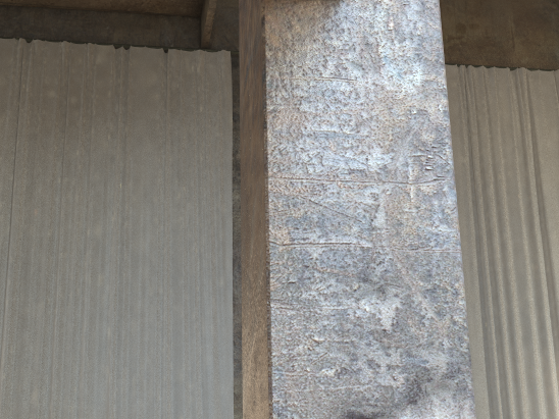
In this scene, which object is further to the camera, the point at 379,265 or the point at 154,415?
the point at 154,415

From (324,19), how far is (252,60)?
1.15 feet

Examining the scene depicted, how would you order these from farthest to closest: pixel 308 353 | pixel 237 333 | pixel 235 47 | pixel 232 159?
1. pixel 235 47
2. pixel 232 159
3. pixel 237 333
4. pixel 308 353

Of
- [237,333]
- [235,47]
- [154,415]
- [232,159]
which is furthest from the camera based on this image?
[235,47]

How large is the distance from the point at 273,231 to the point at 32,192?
31.1ft

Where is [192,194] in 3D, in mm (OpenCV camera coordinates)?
(-1216, -209, 12501)

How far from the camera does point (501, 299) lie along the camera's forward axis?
41.7 ft

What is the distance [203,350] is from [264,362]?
8691mm

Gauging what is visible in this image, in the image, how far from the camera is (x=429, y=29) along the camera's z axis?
3.73 m

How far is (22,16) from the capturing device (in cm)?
1337

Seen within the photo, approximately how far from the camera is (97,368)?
37.2 ft

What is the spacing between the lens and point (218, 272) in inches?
479

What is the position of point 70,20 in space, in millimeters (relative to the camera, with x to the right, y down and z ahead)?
(-3115, -2801, 13490)

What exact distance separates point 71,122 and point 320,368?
401 inches

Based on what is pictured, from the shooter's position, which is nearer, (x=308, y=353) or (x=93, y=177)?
(x=308, y=353)

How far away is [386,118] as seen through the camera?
11.6 ft

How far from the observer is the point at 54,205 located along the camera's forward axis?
477 inches

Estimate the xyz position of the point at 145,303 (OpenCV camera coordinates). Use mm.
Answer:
(-1783, 1244, 11785)

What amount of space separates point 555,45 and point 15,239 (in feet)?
29.1

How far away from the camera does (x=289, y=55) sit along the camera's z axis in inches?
141

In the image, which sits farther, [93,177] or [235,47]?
[235,47]

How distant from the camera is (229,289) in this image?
1210 centimetres

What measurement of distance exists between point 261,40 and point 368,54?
1.38 ft
